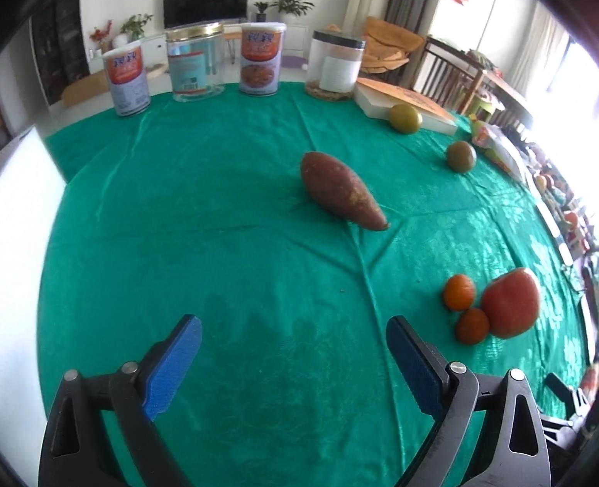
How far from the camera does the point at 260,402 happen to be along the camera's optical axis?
0.400 ft

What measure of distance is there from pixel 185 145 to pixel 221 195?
0.10 metres

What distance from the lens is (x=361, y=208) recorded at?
0.18 m

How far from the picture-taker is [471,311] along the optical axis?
152 millimetres

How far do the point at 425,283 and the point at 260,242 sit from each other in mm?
142

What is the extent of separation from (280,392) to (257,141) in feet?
0.79

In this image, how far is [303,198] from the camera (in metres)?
0.21

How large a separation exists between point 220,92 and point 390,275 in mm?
359

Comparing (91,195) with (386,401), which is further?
(91,195)

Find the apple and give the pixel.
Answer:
[511,304]

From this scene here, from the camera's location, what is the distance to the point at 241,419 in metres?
0.11

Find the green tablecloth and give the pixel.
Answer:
[219, 227]

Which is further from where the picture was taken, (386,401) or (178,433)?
(386,401)

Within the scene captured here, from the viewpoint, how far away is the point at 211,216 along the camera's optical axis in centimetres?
18.8

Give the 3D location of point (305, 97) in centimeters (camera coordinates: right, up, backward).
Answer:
(1.1, 23.5, -33.2)

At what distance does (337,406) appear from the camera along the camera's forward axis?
0.13 metres

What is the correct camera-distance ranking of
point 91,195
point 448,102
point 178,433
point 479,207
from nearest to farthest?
1. point 178,433
2. point 91,195
3. point 479,207
4. point 448,102

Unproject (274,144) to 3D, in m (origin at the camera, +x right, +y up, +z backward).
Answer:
(-0.027, 0.111, -0.249)

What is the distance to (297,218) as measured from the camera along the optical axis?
0.652ft
